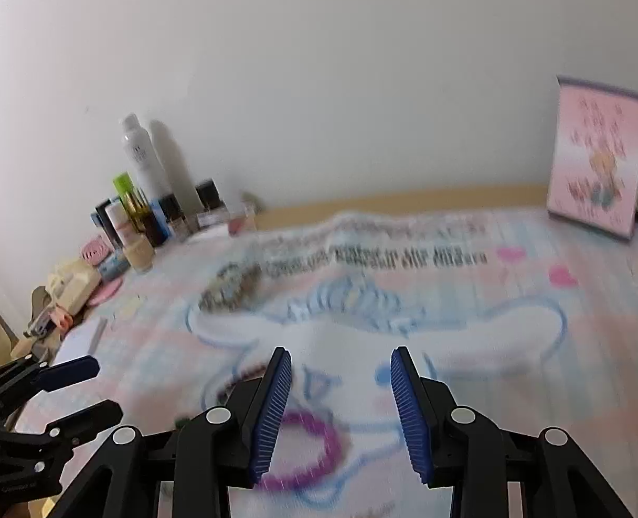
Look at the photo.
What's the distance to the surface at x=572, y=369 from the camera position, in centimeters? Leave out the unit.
15.1

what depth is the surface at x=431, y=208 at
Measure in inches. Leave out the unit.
15.1

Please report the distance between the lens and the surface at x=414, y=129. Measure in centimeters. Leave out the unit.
39.7

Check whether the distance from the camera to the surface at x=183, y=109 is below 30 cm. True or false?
False.

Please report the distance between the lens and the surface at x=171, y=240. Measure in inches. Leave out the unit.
20.7

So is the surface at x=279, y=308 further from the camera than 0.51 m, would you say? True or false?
False.

